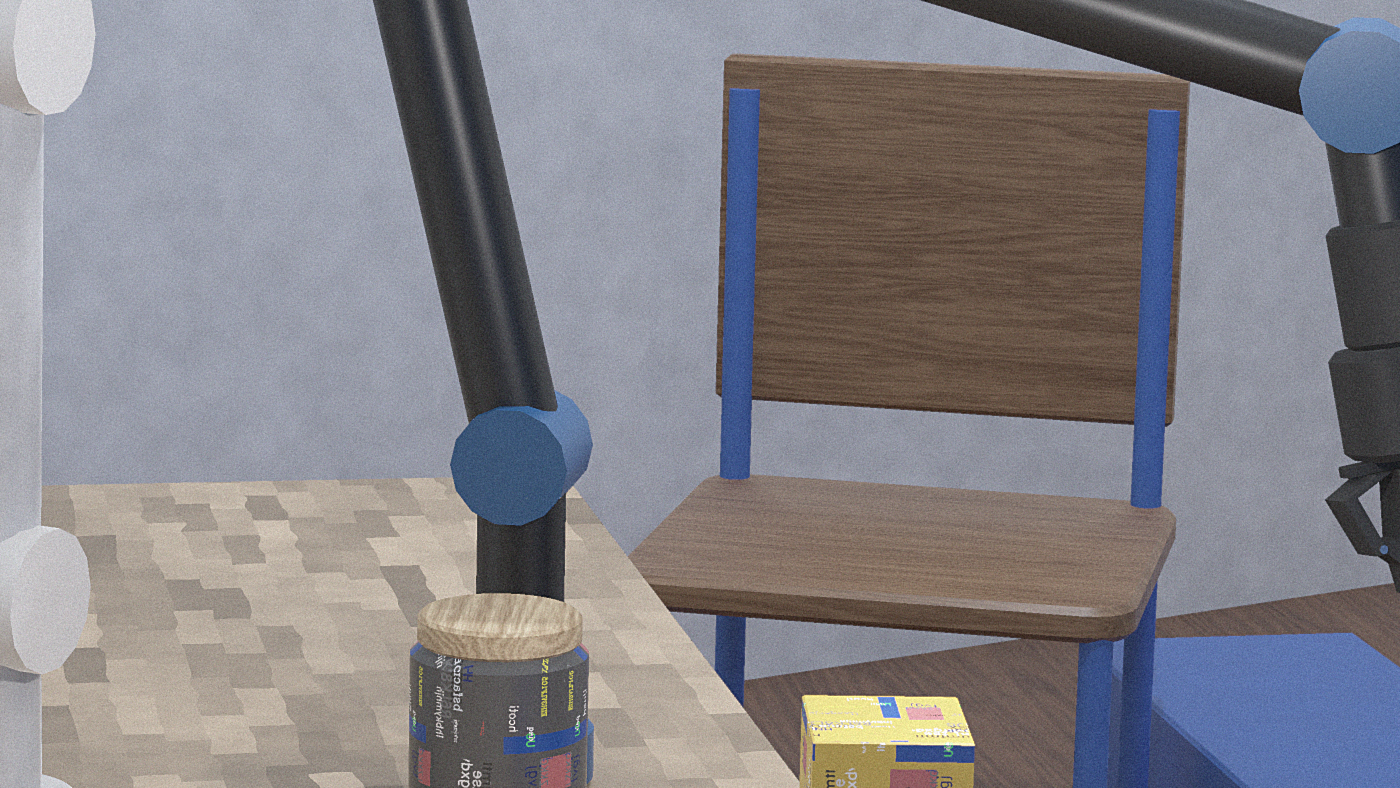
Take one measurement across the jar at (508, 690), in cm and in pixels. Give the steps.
Physical size ≈ 8.7 cm
Edges: (409, 690), (587, 690)
Apparent size = 587 − 409 = 178 px
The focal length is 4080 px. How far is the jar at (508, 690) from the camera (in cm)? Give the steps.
Depth = focal length × physical size / apparent size = 4080 × 8.7 / 178 = 199.4 cm
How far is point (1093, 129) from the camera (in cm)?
364.0
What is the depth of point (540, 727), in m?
1.99
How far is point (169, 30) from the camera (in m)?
4.25
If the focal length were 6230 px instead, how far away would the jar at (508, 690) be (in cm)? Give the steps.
Depth = focal length × physical size / apparent size = 6230 × 8.7 / 178 = 304.5 cm
